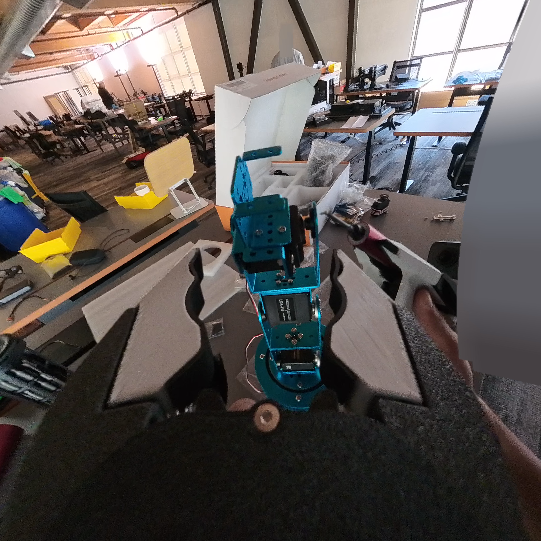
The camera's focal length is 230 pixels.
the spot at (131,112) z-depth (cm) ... 490.5
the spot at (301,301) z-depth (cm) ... 19.3
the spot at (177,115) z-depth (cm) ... 441.3
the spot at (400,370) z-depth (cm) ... 6.6
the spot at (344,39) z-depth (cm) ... 496.9
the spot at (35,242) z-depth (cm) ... 135.6
